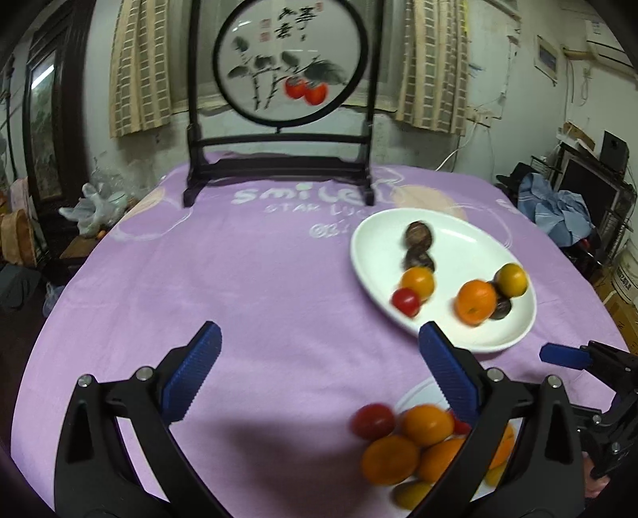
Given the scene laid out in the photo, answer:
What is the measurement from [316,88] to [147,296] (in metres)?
0.401

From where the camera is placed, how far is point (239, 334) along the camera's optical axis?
209 millimetres

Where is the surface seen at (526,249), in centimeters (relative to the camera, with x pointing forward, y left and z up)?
(34.2, -39.3, 0.6)

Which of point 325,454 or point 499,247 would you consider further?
point 499,247

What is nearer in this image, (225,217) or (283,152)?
(225,217)

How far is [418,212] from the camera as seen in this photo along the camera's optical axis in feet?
1.184

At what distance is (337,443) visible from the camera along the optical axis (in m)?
0.139

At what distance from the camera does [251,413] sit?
0.502 feet

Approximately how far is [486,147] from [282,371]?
4.646 ft

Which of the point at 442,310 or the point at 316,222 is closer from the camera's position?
the point at 442,310

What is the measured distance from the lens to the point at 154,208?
0.370 metres

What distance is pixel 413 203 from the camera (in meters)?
0.436

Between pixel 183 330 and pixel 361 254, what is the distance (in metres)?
0.207

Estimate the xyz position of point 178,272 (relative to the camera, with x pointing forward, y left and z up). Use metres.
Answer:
(0.261, 0.169, -0.024)

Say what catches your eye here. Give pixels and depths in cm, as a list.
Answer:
- counter (239, 287): 25.6 cm

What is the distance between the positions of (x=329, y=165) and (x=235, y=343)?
378 mm

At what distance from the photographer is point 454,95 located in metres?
0.743

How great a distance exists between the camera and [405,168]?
57.6 centimetres
